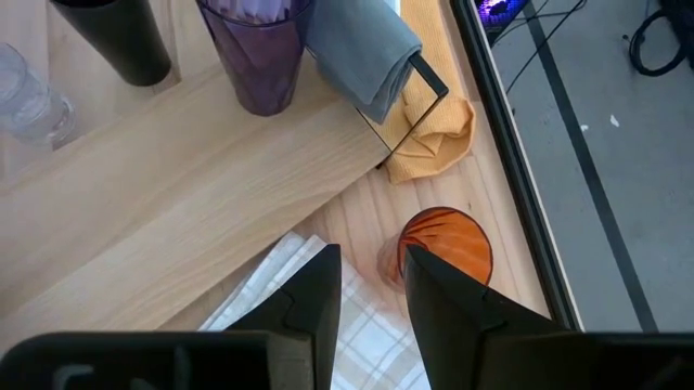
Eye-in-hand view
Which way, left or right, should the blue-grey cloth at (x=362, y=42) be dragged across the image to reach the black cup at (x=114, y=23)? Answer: Left.
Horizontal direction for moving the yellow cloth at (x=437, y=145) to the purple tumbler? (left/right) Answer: Left.
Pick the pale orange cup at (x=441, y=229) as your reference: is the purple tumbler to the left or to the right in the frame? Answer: Left.
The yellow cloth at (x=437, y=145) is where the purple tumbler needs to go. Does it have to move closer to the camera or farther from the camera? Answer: Farther.
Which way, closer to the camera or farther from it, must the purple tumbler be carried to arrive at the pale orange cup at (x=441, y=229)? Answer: Farther.
